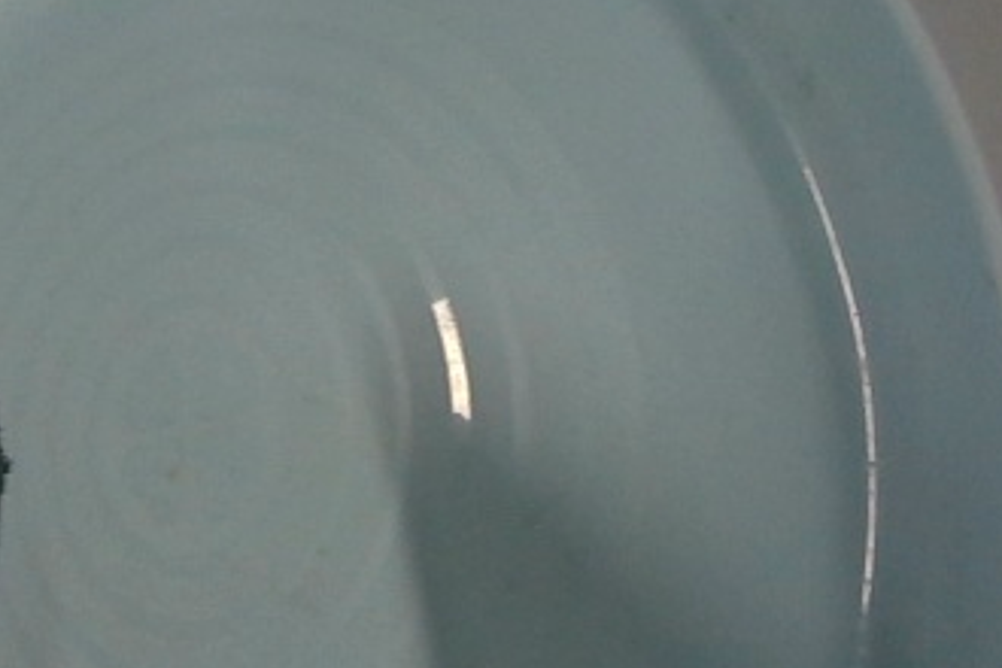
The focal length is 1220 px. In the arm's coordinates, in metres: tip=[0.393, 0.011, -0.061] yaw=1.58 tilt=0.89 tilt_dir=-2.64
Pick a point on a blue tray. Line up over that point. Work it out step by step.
Blue tray: at (338, 229)
Going straight down, the gripper lands at: (582, 437)
Error right in the image ≈ -0.030 m
Error up in the image ≈ 0.023 m
Image right, in the arm's axes = (cos(yaw), sin(yaw)) = (cos(1.58), sin(1.58)) = (-0.009, 1.000)
Image up, in the arm's axes = (-sin(yaw), cos(yaw)) = (-1.000, -0.009)
Move = error right * image right + error up * image up = -0.030 * (-0.009, 1.000) + 0.023 * (-1.000, -0.009) = (-0.023, -0.030) m
Goal = tip + move = (0.393, 0.011) + (-0.023, -0.030) = (0.370, -0.019) m
Length of the move = sqrt((-0.023)^2 + (-0.030)^2) = 0.038 m
Lined up to begin with (within 0.02 m)? 0.038 >= 0.02, so no
